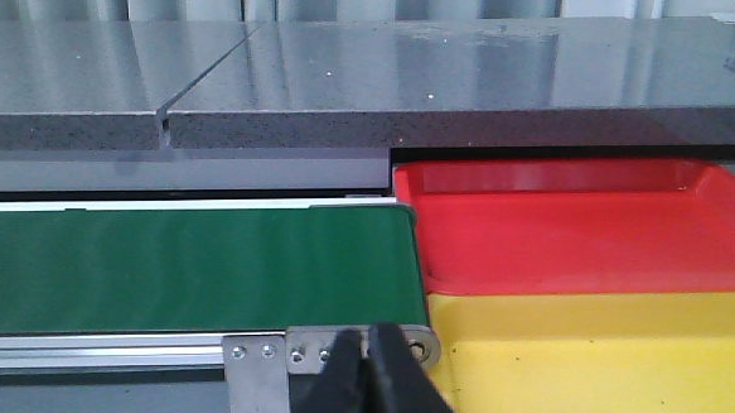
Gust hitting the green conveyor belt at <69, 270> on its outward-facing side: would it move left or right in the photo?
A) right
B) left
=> A)
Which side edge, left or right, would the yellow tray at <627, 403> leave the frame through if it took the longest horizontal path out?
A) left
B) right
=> A)
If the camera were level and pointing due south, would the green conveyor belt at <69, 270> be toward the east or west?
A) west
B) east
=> B)
